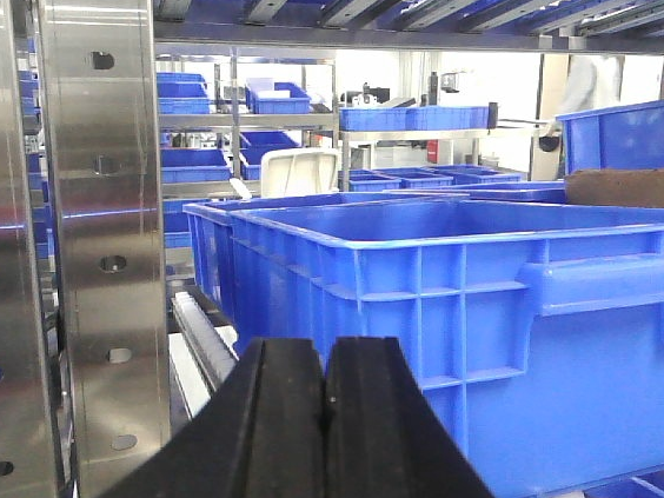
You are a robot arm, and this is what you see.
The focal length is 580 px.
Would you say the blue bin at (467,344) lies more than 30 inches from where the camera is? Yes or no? No.
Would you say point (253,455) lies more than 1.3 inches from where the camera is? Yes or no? Yes.
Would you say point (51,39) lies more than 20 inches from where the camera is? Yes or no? No.
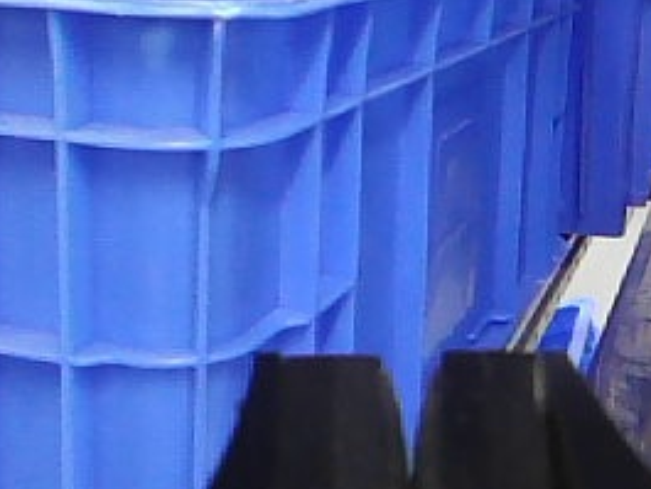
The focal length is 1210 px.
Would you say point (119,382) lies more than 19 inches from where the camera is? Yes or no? No.
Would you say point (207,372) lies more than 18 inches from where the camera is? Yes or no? No.
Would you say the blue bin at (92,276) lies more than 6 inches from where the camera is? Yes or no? Yes.
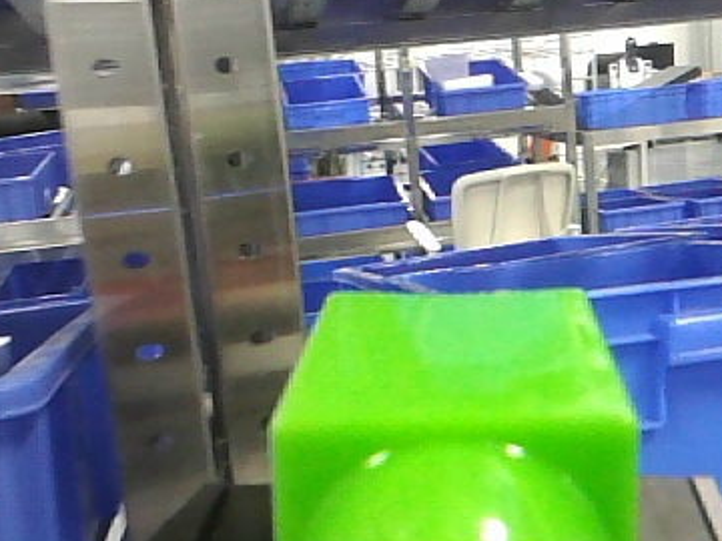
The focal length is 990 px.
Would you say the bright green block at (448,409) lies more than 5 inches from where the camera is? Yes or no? No.
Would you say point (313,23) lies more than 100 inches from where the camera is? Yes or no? No.
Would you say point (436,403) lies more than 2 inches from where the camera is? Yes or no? Yes.
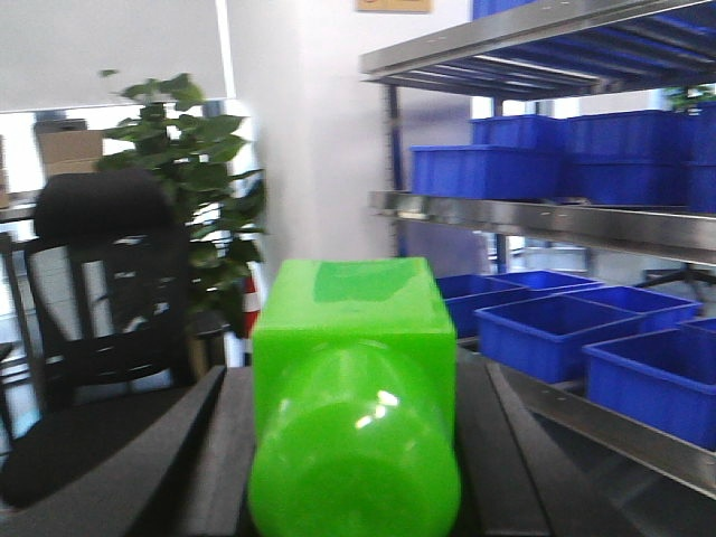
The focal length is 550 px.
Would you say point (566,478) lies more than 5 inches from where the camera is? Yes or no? No.
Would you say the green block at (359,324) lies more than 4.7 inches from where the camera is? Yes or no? No.
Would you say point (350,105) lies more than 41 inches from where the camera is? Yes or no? Yes.
